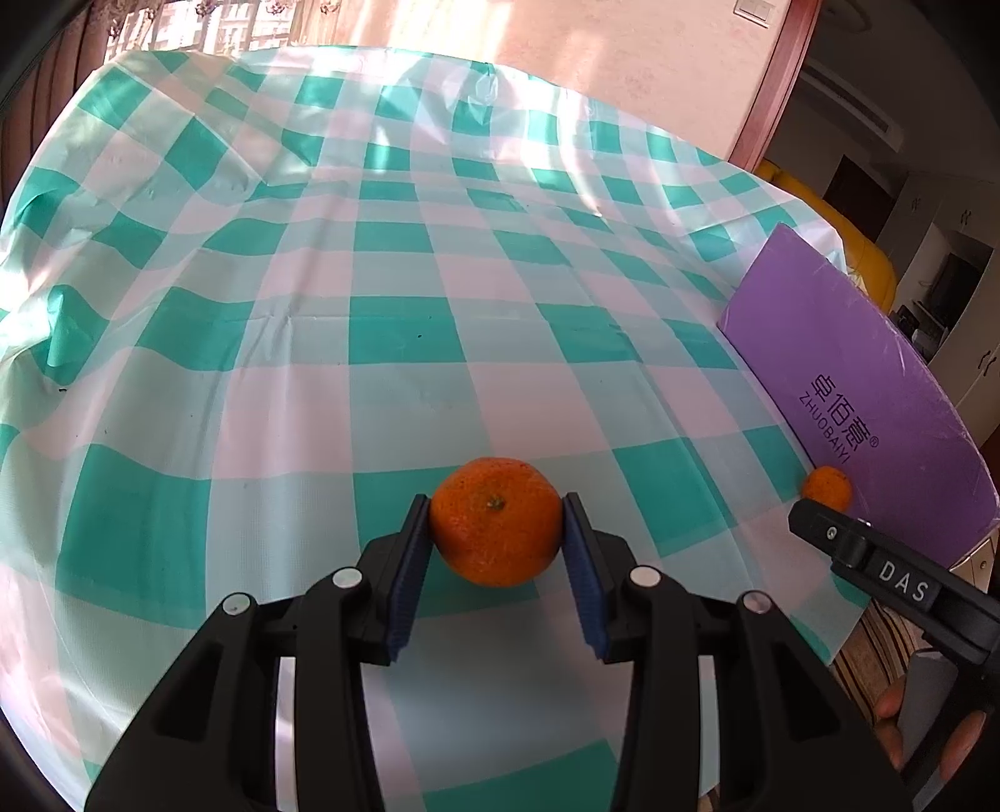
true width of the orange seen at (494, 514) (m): 0.038
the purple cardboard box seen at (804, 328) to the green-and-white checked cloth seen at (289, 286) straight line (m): 0.348
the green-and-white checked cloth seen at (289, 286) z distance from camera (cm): 19.0
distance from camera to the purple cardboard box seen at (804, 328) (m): 0.214
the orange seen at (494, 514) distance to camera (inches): 4.0
